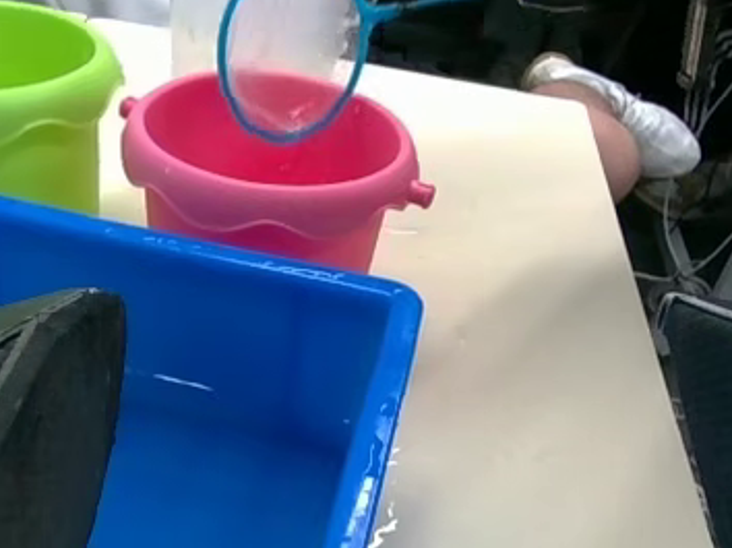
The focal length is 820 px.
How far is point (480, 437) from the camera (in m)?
0.325
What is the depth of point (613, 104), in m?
0.987
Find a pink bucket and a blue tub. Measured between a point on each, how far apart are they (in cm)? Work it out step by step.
Pink bucket: pixel (313, 197), depth ≈ 27.4 cm
Blue tub: pixel (265, 367), depth ≈ 27.5 cm
Gap in the image plane ≈ 5.9 cm
Depth gap = 27.5 − 27.4 = 0.1 cm
Total distance = √(gap in the image plane² + depth gap²) = √(5.9² + 0.1²) = 5.9 cm
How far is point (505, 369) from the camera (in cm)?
36.2
